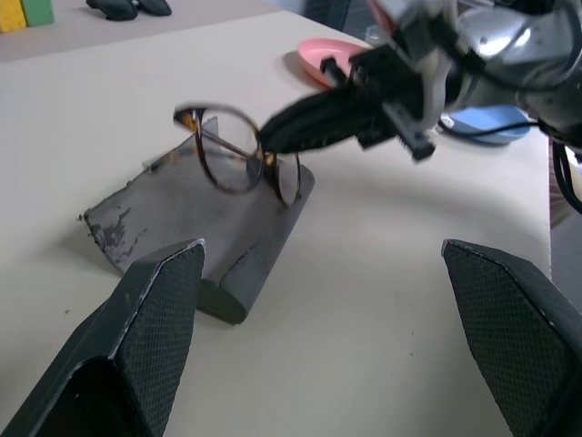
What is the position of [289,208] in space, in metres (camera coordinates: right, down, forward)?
(-0.001, -0.009, 0.288)

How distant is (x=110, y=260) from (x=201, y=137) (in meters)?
0.097

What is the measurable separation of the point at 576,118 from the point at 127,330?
330mm

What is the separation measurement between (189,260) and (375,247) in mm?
232

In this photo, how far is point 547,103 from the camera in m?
0.261

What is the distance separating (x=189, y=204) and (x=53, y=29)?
0.420m

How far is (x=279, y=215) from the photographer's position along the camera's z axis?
27.5 centimetres

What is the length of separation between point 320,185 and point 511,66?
6.88 inches

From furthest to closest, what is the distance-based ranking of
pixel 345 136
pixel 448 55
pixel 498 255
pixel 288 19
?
1. pixel 288 19
2. pixel 345 136
3. pixel 448 55
4. pixel 498 255

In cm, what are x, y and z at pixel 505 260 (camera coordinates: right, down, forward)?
(4.7, 0.9, 7.8)

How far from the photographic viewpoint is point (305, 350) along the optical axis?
218 millimetres

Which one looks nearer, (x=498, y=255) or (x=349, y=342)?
(x=498, y=255)

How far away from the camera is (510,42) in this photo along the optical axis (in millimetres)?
229

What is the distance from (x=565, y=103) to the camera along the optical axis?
0.843 feet

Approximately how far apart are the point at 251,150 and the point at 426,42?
12.5cm

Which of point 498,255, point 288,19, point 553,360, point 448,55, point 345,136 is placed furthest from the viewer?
point 288,19

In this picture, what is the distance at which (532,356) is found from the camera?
0.211 feet

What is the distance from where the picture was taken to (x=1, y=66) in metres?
0.376

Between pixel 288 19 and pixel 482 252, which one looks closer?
pixel 482 252

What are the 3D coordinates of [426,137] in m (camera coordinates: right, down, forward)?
(0.081, -0.049, 0.214)

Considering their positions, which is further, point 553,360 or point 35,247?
point 35,247

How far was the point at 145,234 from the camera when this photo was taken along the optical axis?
0.234 m

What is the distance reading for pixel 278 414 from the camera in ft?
0.614
